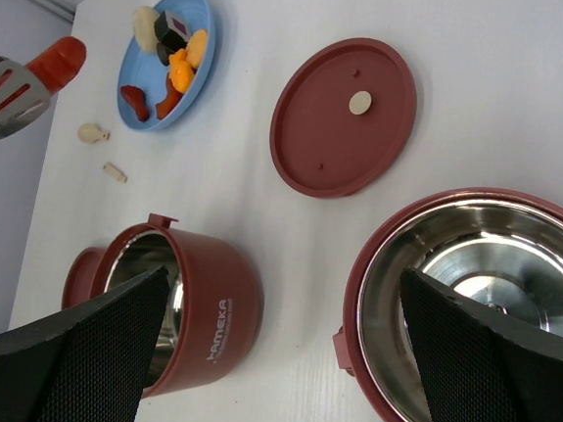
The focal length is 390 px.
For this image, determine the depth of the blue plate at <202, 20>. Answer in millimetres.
500mm

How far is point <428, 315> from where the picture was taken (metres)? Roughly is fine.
0.12m

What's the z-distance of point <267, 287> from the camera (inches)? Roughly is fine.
14in

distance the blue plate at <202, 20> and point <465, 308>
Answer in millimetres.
508mm

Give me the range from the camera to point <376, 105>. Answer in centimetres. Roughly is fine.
33cm

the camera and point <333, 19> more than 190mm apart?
yep

